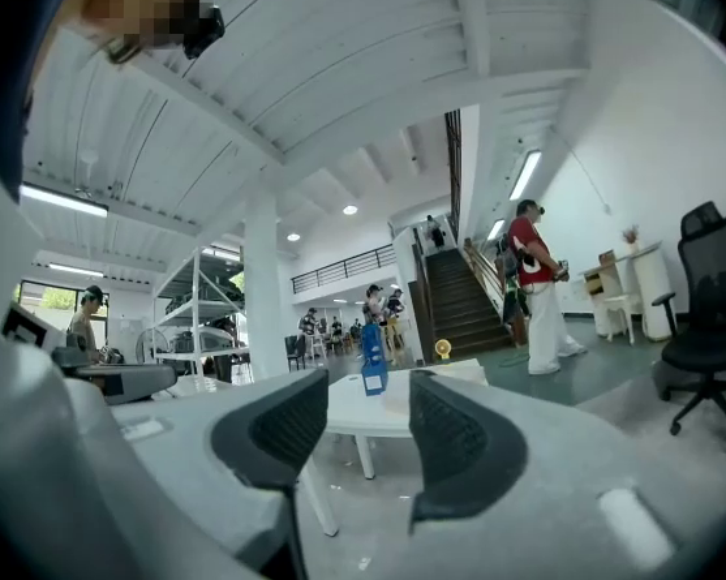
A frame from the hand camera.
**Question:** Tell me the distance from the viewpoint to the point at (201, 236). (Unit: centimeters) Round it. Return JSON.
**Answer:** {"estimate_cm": 247}

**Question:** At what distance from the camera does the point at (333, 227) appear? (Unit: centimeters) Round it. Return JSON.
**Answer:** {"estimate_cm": 867}

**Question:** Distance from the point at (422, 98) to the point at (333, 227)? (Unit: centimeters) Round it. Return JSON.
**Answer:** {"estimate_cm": 783}

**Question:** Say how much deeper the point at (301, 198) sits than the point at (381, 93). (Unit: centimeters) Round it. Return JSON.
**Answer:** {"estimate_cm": 611}

